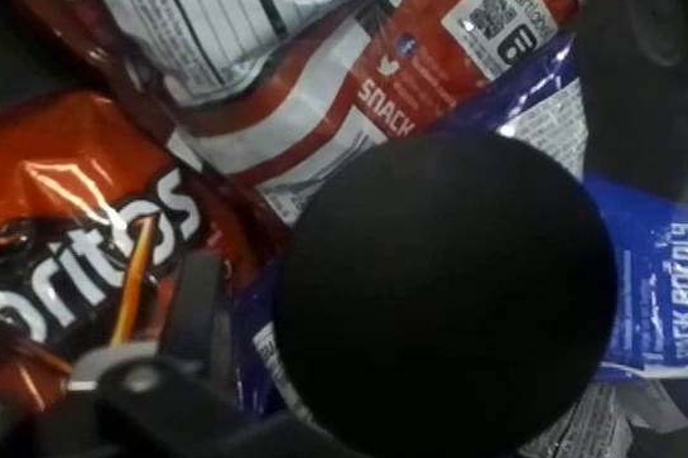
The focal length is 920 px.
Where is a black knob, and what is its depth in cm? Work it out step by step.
Position in the image: (446, 304)
Edge pixels: (273, 300), (616, 300)
Size in pixels = 616 - 273 = 343 px
Physical size ~ 5.6 cm
Distance from the camera = focal length * physical size / size in pixels = 920 * 5.6 / 343 = 15.0 cm
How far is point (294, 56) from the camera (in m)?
0.201
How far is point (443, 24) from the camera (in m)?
0.217
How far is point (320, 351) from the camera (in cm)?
14.7
